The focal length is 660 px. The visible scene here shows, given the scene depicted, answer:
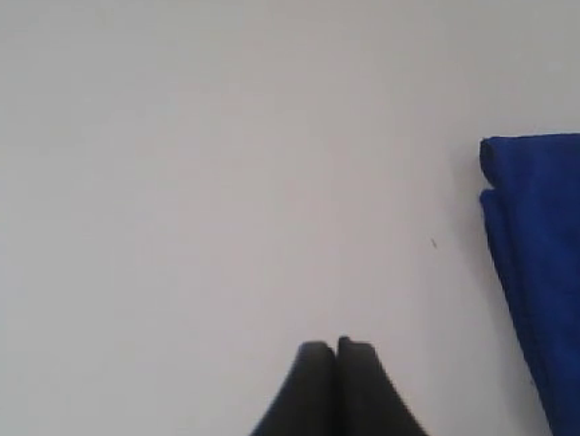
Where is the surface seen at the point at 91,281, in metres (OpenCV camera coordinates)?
(-0.105, 0.033, 0.358)

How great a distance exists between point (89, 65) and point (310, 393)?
41.3 cm

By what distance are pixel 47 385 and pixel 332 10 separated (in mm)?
346

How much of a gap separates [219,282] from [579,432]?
7.69 inches

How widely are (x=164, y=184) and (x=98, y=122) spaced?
0.067 meters

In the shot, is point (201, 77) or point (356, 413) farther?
point (201, 77)

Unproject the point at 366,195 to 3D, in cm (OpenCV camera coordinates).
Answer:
(4.7, -1.4, 40.6)

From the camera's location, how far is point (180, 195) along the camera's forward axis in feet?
1.302

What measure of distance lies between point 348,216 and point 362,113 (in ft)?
0.298

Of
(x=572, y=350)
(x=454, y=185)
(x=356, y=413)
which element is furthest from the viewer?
(x=454, y=185)

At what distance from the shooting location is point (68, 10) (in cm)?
49.7

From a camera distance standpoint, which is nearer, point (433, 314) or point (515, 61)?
point (433, 314)

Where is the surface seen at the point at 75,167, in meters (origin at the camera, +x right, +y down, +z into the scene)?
(-0.128, -0.031, 0.405)

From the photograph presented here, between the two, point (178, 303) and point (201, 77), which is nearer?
point (178, 303)

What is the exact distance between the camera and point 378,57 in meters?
0.487

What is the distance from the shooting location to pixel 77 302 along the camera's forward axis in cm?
34.9

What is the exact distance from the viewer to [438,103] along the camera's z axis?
1.508ft

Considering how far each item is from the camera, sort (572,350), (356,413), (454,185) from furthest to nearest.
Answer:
(454,185) > (572,350) > (356,413)

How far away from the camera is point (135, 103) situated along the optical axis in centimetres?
44.2

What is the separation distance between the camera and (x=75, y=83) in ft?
1.474

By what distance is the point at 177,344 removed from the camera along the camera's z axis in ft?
1.110

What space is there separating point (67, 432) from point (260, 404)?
0.088 m

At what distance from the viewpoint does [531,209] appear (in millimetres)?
380
